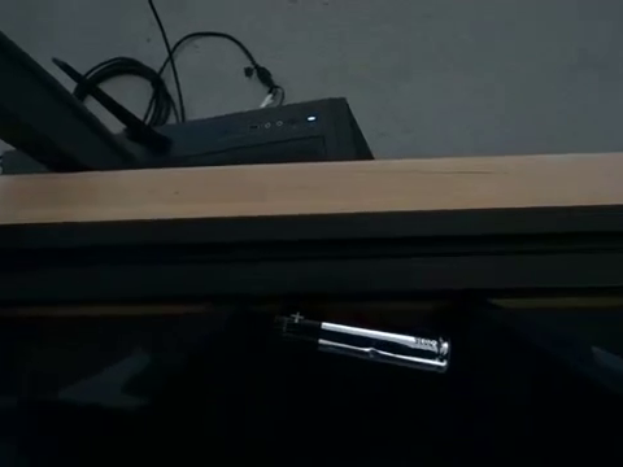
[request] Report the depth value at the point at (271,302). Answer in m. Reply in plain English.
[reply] I'd say 0.107 m.
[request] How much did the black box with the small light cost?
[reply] I can't tell its price from the photo.
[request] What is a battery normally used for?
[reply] It is normally used to power small electronic devices.
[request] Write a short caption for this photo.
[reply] A shiny battery lies in a dark area below a light wooden edge, with a black box and cables beyond it.
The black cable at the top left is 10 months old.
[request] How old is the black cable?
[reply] The black cable is 10 months old.
